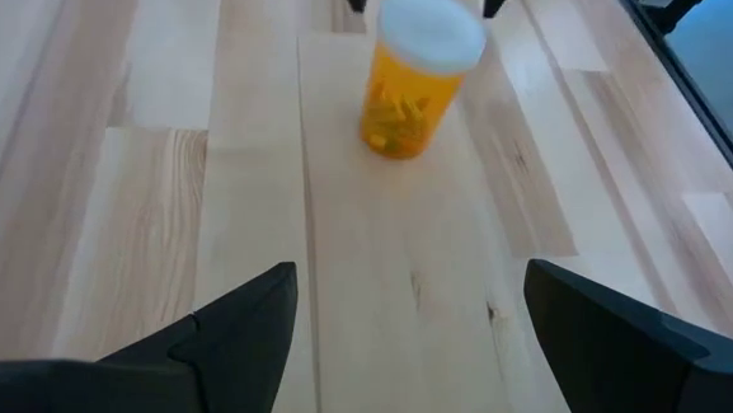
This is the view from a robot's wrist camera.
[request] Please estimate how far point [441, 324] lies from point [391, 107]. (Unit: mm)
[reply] 95 millimeters
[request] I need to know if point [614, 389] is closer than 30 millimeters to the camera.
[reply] No
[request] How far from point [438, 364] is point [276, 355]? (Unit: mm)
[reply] 91 millimeters
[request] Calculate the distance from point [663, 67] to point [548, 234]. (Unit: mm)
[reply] 208 millimeters
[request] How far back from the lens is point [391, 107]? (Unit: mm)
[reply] 180 millimeters
